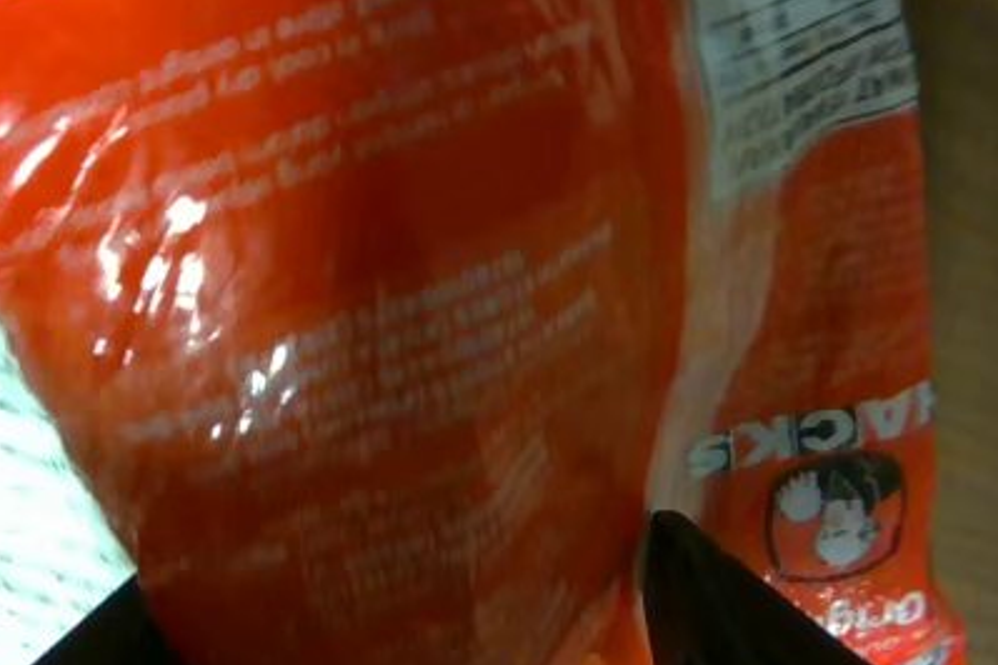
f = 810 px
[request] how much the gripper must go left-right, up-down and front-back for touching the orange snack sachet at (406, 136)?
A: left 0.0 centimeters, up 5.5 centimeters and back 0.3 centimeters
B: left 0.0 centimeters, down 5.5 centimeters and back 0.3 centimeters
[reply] A
